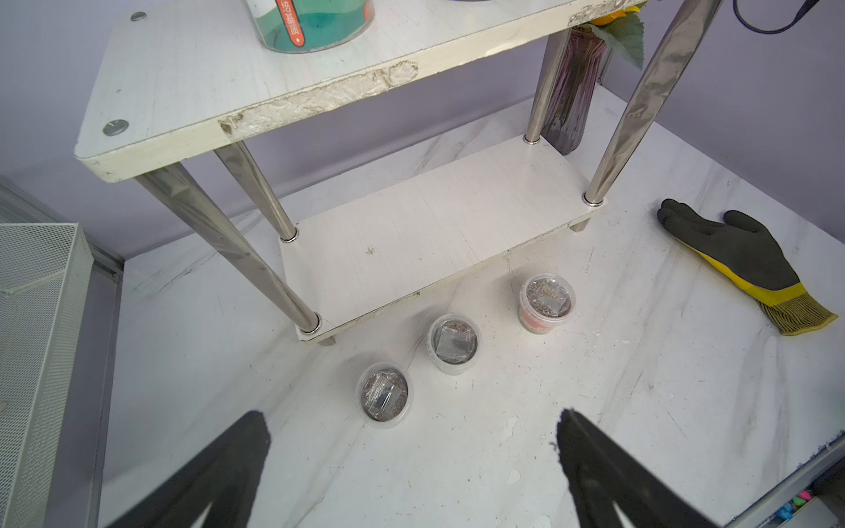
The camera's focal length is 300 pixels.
how much to move the arm left or right and up or down so it lines up with the shiny metal leg at 168,182
(Unit: millimeters) No need to be exact. Move 151 mm left and 46 mm up to align with the shiny metal leg at 168,182.
How far in the gripper's pointing direction does the shiny metal leg at 168,182 lie beyond the fingertips? (Unit: millimeters) No need to be exact. 120 mm forward.
